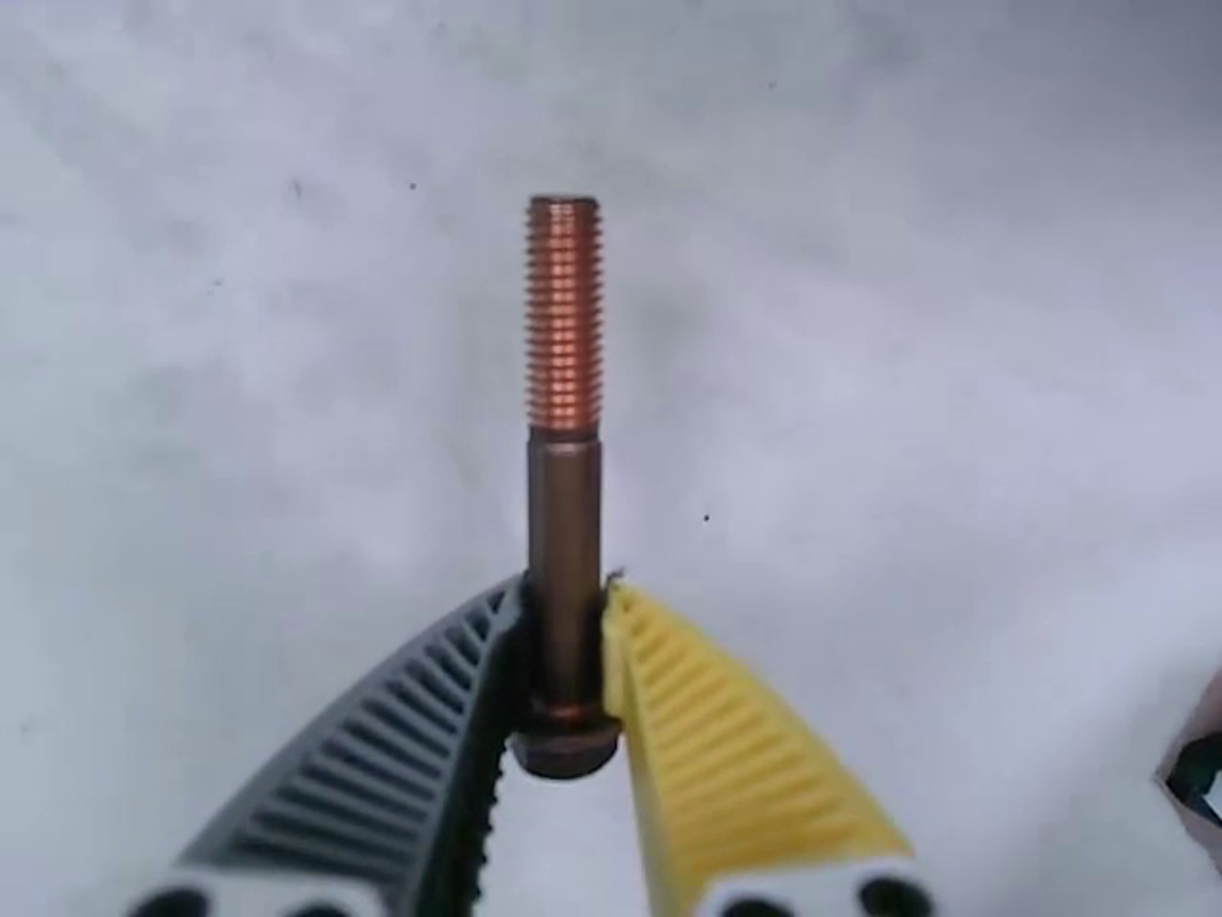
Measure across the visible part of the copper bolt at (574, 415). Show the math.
True span ~ 7.7 cm
Edge pixels: (566, 778), (580, 198)
Span in the image = sqrt((580 - 566)**2 + (778 - 198)**2) = 580 px
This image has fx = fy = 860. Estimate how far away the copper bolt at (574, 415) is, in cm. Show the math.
Distance from the camera = focal length * true span / span in the image = 860 * 7.7 / 580 = 11.4 cm
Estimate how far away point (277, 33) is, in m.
0.134
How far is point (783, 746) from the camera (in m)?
0.093
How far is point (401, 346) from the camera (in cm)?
15.5
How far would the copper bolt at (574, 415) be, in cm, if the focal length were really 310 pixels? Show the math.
Distance from the camera = focal length * true span / span in the image = 310 * 7.7 / 580 = 4.1 cm
